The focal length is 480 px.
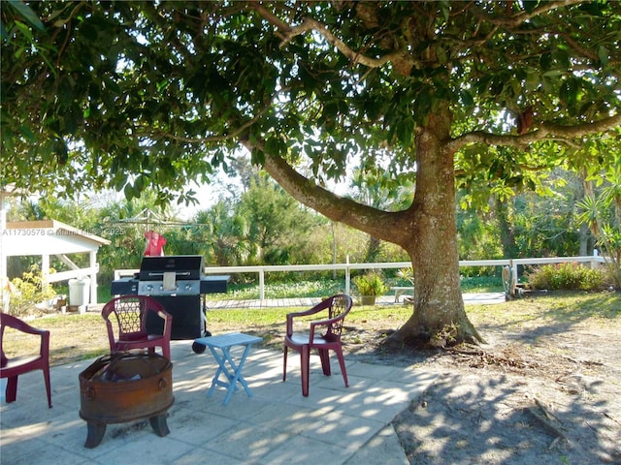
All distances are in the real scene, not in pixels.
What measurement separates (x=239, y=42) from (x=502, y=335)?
5.12m

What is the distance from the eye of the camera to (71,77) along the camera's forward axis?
3555mm

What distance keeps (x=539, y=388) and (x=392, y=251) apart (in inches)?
632

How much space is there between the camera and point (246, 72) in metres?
4.23

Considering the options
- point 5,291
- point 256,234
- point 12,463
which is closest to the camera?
point 12,463

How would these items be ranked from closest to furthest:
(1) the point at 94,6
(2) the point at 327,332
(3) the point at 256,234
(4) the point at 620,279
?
(1) the point at 94,6 < (2) the point at 327,332 < (4) the point at 620,279 < (3) the point at 256,234

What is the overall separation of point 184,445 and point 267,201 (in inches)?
715

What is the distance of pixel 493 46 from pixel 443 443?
4.18 m

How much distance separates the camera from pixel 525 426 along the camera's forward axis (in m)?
3.56

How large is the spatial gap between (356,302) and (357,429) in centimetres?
855

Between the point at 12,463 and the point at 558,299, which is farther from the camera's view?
the point at 558,299

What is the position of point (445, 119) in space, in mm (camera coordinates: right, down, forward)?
(1725, -1441, 6129)

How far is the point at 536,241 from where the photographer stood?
68.7ft

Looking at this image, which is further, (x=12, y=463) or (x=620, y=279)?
(x=620, y=279)

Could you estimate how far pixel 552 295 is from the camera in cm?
1095

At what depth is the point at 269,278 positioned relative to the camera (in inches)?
831

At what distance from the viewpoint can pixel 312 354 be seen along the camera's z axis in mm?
5938

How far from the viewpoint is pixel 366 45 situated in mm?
4711

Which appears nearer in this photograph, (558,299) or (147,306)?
(147,306)

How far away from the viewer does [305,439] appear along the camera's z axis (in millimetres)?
3348

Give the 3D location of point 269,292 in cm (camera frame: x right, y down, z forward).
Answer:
(-151, 218, 1759)

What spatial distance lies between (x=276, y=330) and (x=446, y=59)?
4.72 m

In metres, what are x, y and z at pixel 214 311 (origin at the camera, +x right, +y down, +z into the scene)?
(-2.16, 1.79, 10.88)
